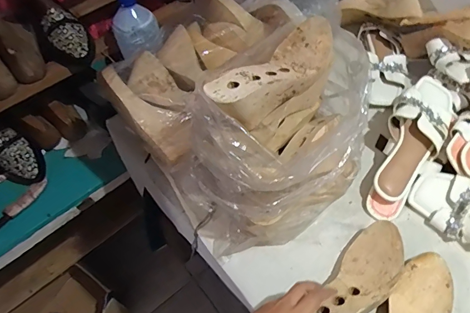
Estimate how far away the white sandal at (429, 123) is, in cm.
64.7
